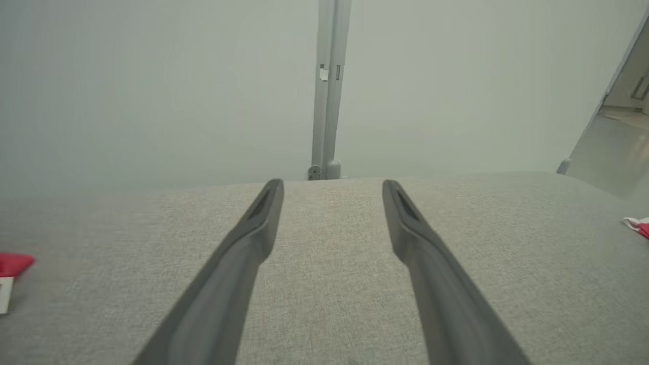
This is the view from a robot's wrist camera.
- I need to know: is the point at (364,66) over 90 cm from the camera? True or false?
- False.
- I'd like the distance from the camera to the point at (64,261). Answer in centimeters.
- About 21.1 cm.
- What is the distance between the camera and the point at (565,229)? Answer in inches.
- About 12.2 in.
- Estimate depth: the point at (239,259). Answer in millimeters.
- About 69 mm.
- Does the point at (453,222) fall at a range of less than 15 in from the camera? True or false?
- True.
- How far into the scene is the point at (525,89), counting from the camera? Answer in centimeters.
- About 74.4 cm.
